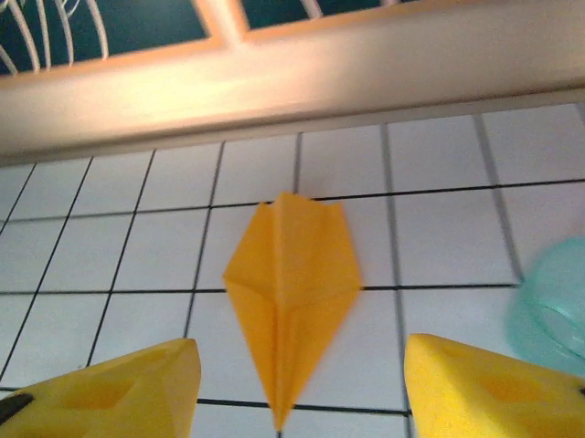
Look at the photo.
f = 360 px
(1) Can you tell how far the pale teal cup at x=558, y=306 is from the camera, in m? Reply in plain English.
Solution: The pale teal cup at x=558, y=306 sits 0.28 m from the camera.
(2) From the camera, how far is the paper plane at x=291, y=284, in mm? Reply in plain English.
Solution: The paper plane at x=291, y=284 appears at a camera distance of 323 mm.
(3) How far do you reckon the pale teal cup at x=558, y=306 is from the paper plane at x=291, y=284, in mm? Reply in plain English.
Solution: From the pale teal cup at x=558, y=306 to the paper plane at x=291, y=284 it is 216 mm.
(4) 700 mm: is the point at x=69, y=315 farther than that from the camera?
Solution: no
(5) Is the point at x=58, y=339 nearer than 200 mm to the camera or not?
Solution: no
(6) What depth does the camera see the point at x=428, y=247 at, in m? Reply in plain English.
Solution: The camera sees the point at x=428, y=247 at a depth of 0.33 m.
